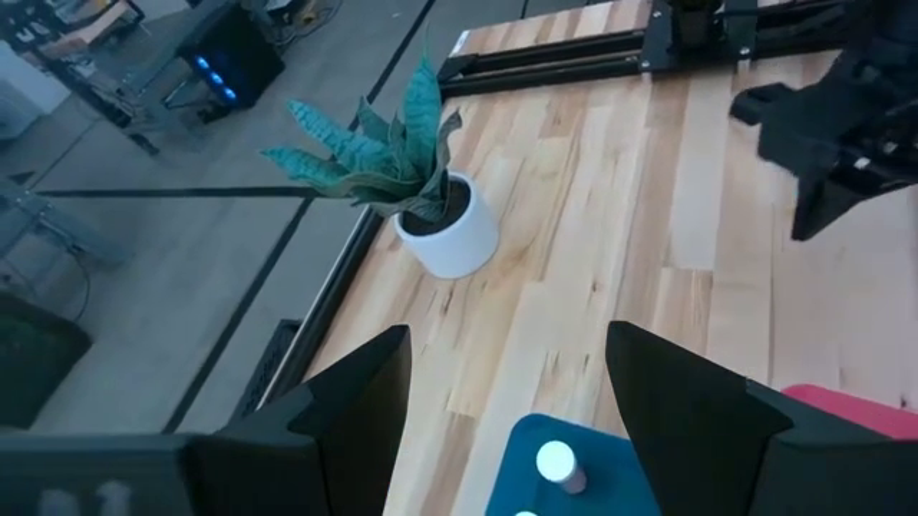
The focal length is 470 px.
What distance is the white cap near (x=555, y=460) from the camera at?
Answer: About 12.5 inches.
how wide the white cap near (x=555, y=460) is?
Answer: About 1.0 inches.
